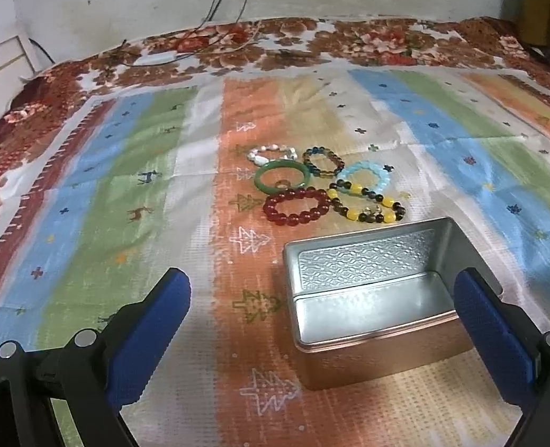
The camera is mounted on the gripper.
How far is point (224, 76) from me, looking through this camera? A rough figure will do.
Close to 76 cm.

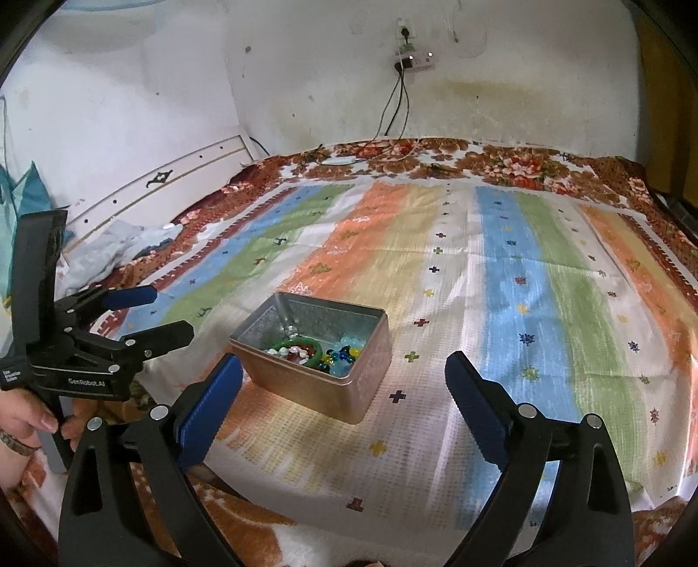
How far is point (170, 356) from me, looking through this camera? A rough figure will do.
Close to 32 cm.

